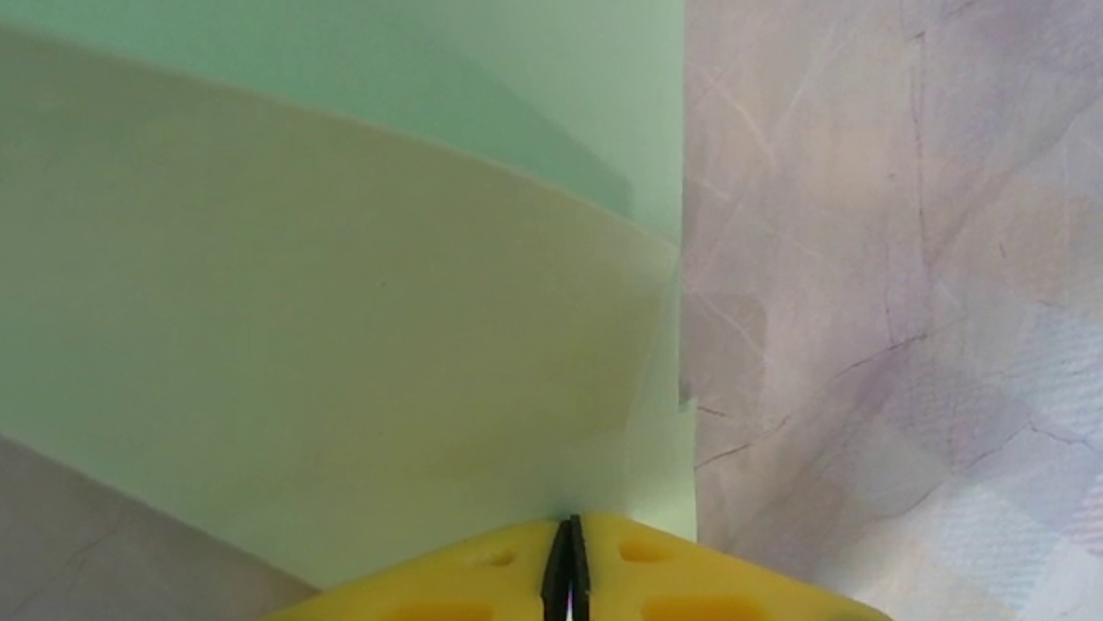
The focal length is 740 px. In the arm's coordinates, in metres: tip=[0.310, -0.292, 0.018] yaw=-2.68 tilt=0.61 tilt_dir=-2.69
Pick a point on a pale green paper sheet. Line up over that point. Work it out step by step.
Pale green paper sheet: at (335, 339)
Going straight down, the gripper lands at: (556, 544)
Error right in the picture ~ -0.024 m
Error up in the picture ~ 0.039 m
Picture right, in the arm's axes = (cos(yaw), sin(yaw)) = (cos(-2.68), sin(-2.68)) = (-0.895, -0.445)
Picture up, in the arm's axes = (-sin(yaw), cos(yaw)) = (0.445, -0.895)
Move = error right * picture right + error up * picture up = -0.024 * (-0.895, -0.445) + 0.039 * (0.445, -0.895) = (0.039, -0.024) m
New position = tip + move = (0.310, -0.292) + (0.039, -0.024) = (0.349, -0.316) m
Distance to move = sqrt(0.039**2 + (-0.024)**2) = 0.046 m
Lined up before the move (within 0.02 m)? 0.046 >= 0.02, so no
